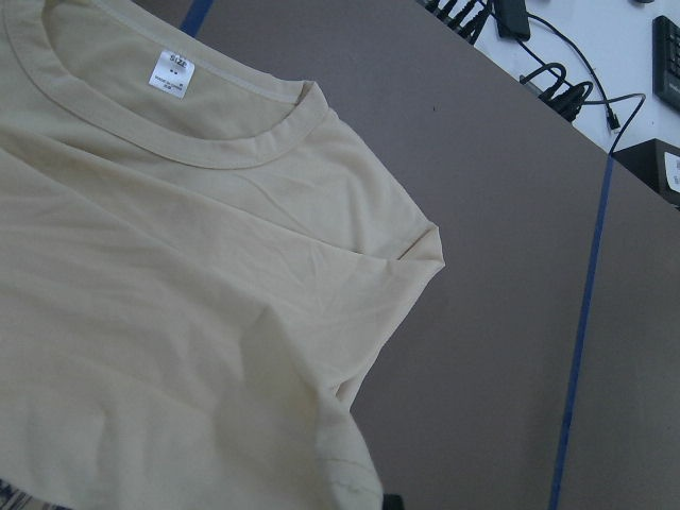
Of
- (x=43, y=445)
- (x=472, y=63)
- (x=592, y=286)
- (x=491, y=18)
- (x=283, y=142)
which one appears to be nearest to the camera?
(x=43, y=445)

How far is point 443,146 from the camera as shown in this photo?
15.67 inches

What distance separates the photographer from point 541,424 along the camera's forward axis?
1.337 feet

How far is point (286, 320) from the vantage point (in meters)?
0.303

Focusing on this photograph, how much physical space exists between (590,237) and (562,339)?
0.108 metres

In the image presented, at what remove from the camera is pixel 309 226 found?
12.92 inches

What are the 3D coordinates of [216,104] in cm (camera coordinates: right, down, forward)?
(-7.8, -9.6, 30.8)

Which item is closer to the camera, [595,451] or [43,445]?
[43,445]

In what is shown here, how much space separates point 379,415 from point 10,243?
0.239m

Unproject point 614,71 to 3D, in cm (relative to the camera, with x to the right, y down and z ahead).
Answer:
(40.0, -27.2, 72.0)

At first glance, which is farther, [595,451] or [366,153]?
[595,451]

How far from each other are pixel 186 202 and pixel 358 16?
0.659 ft

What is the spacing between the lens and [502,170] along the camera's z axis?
0.427m

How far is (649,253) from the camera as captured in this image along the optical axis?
0.519 m

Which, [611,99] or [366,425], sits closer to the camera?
[366,425]

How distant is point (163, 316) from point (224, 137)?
11.8cm

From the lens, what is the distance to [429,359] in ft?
1.189

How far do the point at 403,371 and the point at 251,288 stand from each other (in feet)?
0.417

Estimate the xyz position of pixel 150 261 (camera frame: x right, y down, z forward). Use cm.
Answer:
(-10.2, 0.2, 26.5)

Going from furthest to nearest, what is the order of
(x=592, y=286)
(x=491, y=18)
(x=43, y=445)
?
(x=491, y=18), (x=592, y=286), (x=43, y=445)

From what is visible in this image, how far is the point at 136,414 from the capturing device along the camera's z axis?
0.814 ft

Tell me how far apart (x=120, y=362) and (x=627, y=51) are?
824 millimetres

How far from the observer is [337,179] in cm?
34.4
